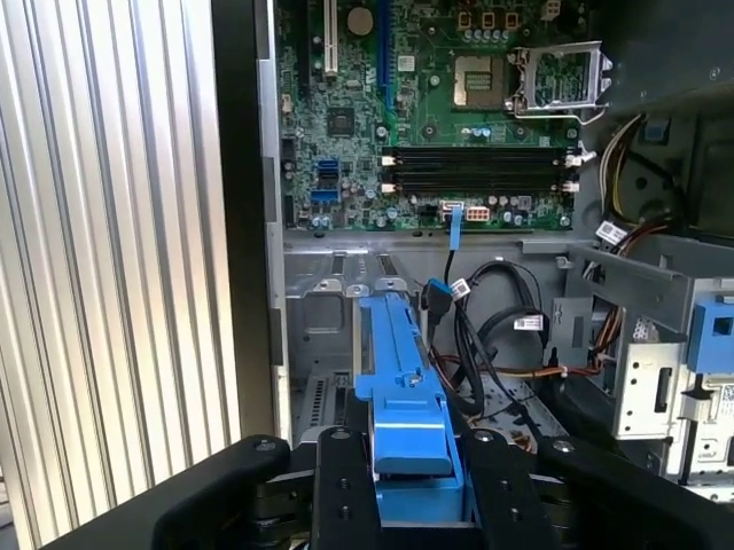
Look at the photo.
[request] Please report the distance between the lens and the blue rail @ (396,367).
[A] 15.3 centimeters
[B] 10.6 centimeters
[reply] A
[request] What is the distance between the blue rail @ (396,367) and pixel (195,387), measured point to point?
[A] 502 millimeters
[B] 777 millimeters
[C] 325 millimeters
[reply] C
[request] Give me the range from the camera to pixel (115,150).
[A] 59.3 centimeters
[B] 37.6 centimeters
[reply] B
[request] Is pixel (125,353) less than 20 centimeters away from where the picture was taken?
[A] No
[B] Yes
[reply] A
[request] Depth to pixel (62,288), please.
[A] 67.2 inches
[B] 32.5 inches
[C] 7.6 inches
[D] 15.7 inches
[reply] D
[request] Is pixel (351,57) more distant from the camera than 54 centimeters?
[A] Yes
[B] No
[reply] B
